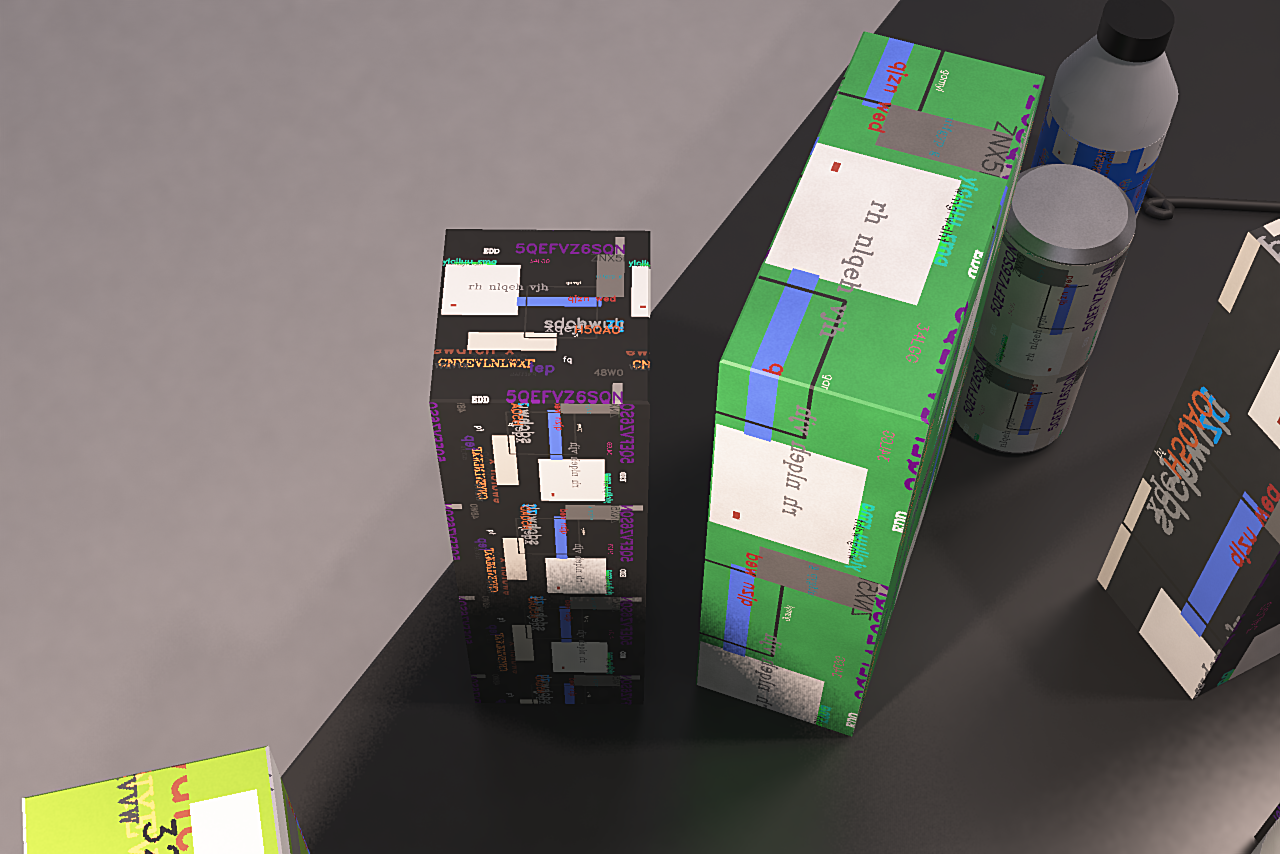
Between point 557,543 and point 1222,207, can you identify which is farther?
point 1222,207

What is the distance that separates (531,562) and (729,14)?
144.0cm

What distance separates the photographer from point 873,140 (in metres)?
0.576

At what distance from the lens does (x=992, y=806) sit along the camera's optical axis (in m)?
0.664

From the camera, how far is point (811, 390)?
51.6 centimetres

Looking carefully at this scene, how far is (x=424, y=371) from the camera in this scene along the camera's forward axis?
163.6cm

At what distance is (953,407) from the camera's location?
2.289ft

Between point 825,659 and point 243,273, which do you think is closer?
point 825,659

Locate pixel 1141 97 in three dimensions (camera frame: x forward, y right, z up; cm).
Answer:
(74.4, 21.7, 14.3)

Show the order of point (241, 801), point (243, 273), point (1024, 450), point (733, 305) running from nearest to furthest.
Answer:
point (241, 801) < point (1024, 450) < point (733, 305) < point (243, 273)

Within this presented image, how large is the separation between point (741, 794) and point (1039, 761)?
11.9 cm

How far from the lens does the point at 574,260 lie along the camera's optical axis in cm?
55.7

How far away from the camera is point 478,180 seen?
1783 millimetres

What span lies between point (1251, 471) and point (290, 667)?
3.318 ft

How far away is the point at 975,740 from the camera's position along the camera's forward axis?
0.680m

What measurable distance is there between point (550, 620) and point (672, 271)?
3.627 ft

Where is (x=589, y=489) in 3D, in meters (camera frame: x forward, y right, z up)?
(0.562, -0.017, -0.020)

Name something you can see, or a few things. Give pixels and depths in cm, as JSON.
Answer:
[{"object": "can", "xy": [1044, 306], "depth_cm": 67.6}]
